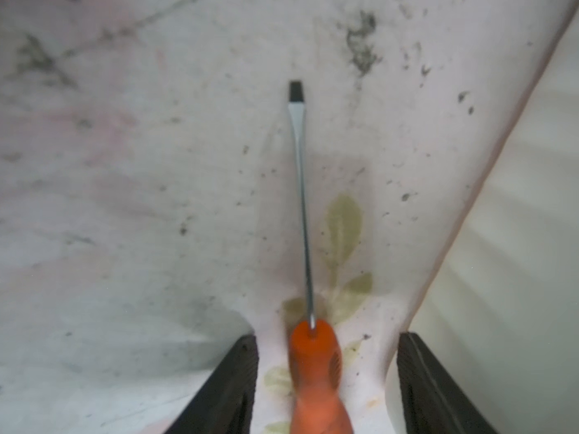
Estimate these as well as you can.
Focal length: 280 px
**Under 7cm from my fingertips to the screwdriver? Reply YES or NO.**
YES

